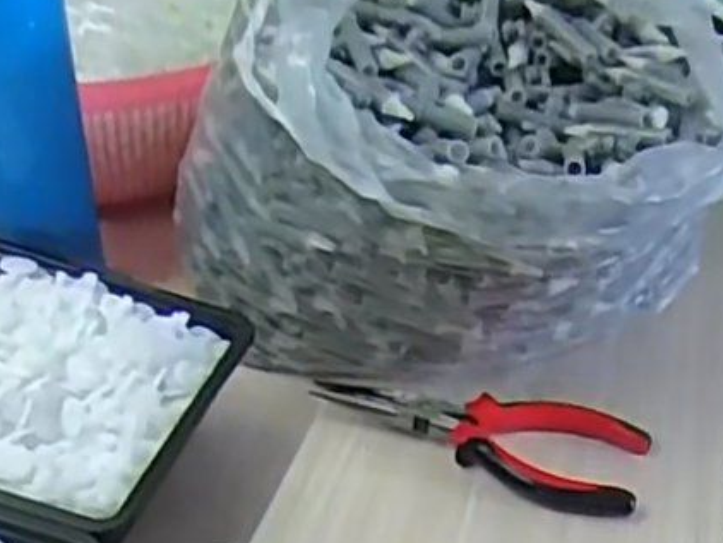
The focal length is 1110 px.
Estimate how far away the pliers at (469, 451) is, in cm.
53.1
